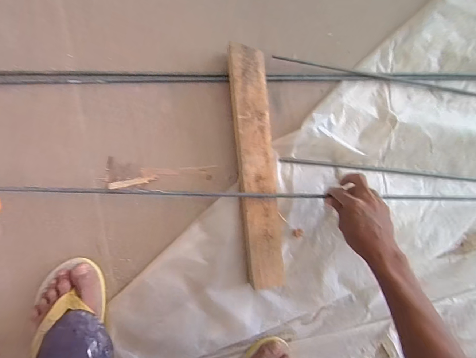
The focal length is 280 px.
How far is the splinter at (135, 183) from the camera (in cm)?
46.9
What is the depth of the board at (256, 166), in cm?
46.7
